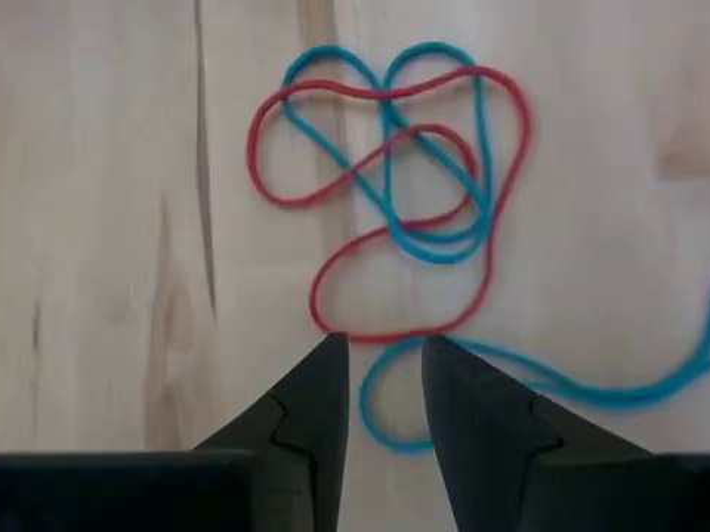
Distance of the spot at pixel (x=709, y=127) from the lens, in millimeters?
139 mm.
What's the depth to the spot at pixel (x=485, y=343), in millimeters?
Approximately 132 mm.
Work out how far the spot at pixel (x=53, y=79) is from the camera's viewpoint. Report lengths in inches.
The depth is 5.9 in.
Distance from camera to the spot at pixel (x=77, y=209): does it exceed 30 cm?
No
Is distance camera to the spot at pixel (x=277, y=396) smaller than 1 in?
No
